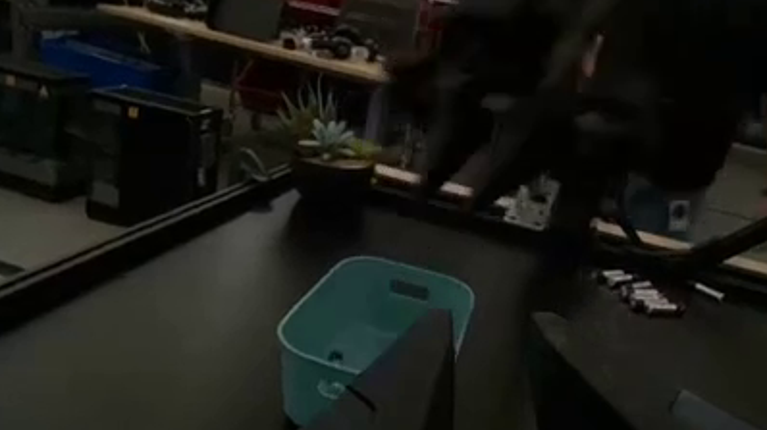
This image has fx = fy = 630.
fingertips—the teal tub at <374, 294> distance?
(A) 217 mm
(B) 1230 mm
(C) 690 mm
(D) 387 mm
D
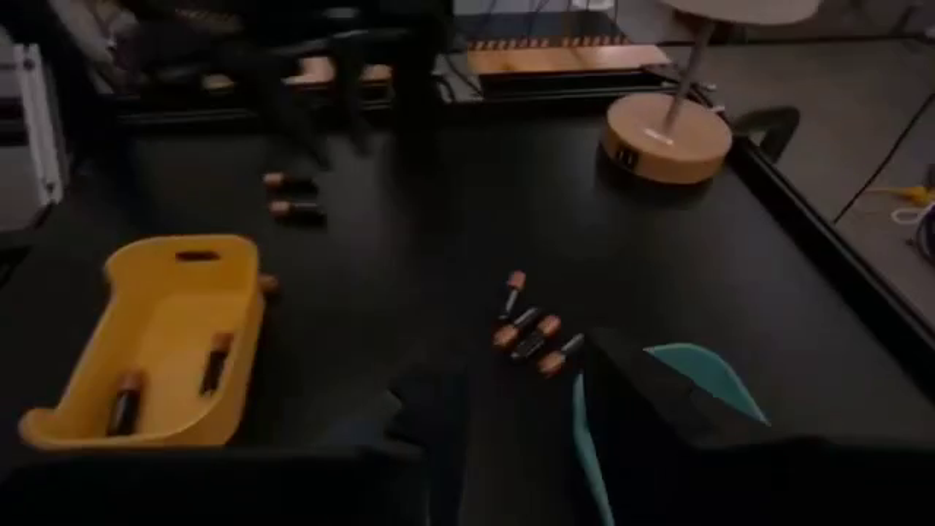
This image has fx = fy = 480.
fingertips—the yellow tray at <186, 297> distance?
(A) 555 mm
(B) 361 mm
B
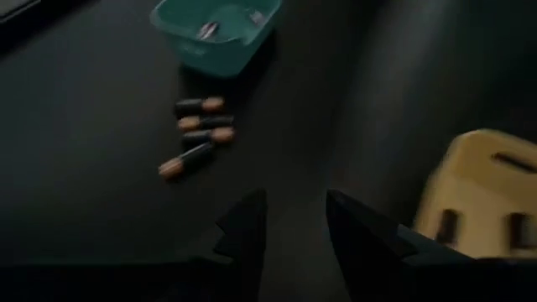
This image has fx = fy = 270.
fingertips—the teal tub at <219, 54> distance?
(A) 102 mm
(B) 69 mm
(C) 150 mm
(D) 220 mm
D
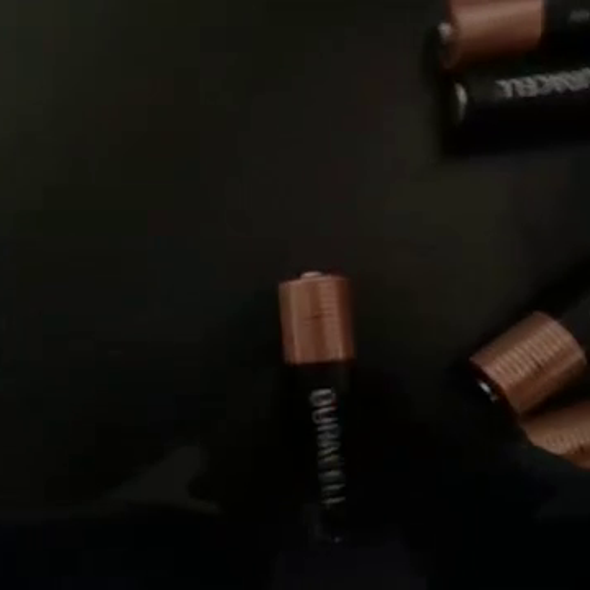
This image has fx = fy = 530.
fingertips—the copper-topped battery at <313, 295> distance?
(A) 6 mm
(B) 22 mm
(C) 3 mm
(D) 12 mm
B
